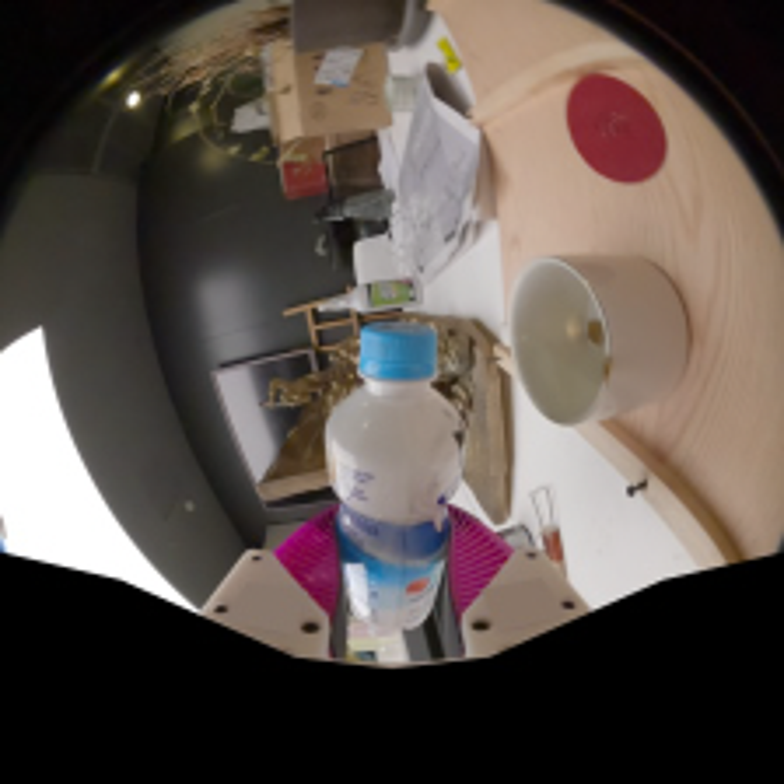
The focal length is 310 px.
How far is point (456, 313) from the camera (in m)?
0.486
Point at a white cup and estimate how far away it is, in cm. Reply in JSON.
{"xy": [593, 337], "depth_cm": 17.5}
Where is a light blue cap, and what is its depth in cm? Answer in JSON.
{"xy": [390, 348], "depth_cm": 9.7}
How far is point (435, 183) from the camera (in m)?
0.389
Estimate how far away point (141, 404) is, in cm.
183.1
